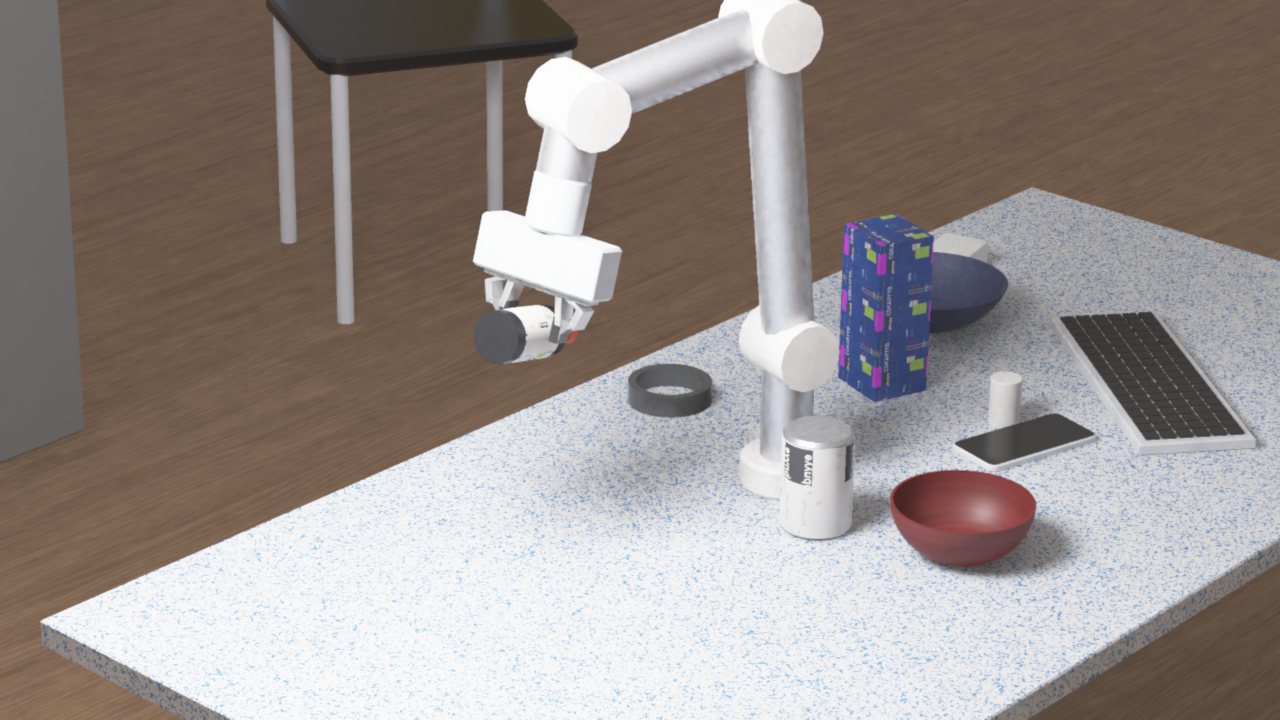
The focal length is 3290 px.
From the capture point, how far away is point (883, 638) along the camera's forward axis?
3166 millimetres

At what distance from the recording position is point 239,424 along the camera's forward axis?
5076 mm

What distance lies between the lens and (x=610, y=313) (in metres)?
5.494

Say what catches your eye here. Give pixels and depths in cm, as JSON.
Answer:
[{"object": "cylinder", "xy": [1004, 399], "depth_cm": 359.2}, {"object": "phone", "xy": [1024, 442], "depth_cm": 355.7}]

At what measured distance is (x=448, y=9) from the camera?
5.500 metres

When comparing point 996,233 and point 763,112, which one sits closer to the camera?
point 763,112

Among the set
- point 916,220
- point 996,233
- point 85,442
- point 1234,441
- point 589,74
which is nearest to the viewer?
point 589,74

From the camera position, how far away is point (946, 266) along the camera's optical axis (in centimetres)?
394.3

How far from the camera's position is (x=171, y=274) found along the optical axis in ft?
18.473

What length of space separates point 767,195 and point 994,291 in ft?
2.124

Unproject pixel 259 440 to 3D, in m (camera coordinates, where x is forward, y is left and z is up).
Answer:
(5.024, 0.581, -0.123)

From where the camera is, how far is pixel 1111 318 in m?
3.853

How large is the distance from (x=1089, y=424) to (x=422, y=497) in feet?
2.455

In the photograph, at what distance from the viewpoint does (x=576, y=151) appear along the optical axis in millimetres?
3171

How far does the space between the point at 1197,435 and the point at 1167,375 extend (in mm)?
165

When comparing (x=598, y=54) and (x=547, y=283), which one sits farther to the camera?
(x=598, y=54)

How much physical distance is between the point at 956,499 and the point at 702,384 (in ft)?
1.328

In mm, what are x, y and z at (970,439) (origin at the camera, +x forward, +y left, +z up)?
(3563, -358, -86)
